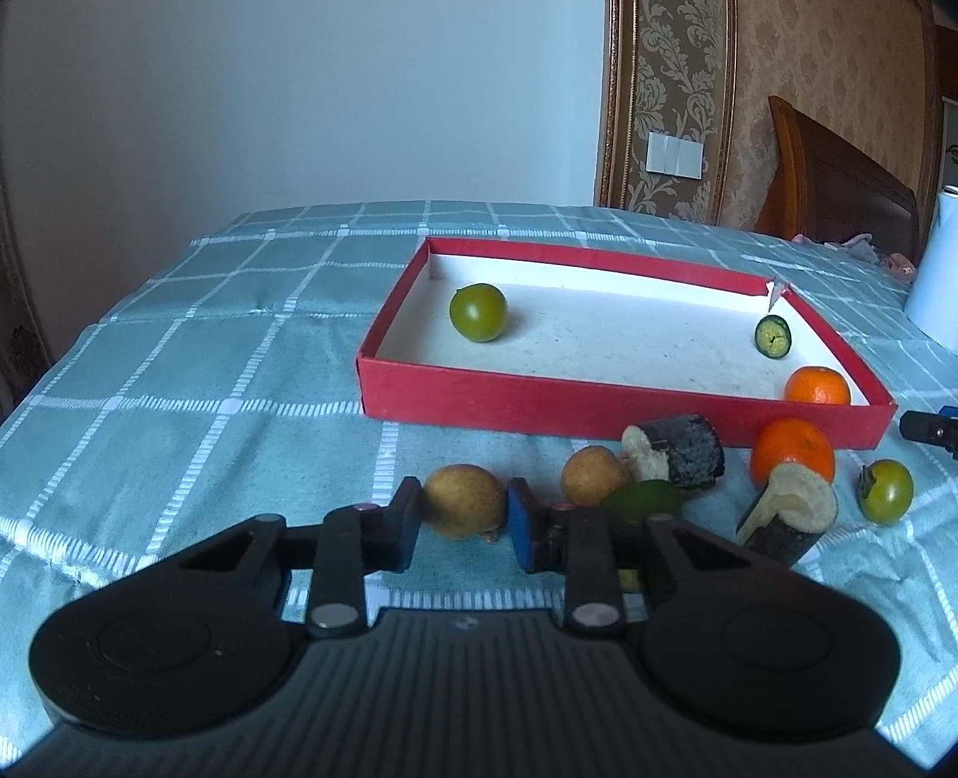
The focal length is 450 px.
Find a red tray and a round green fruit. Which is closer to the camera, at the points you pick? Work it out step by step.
Red tray: pixel (610, 342), depth ≈ 27.9 cm
Round green fruit: pixel (477, 309), depth ≈ 25.3 cm
Compare the depths: 25.3 < 27.9
Answer: round green fruit
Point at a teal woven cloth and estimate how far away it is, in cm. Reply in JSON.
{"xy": [208, 406], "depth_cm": 21.4}
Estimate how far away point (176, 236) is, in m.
0.692
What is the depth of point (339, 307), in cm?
31.4
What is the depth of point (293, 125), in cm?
66.3
